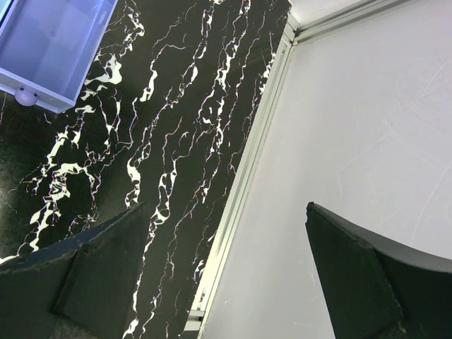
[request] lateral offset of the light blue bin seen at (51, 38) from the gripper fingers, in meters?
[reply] 0.206 meters to the left
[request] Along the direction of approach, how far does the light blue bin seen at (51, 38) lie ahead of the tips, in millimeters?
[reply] approximately 247 millimeters
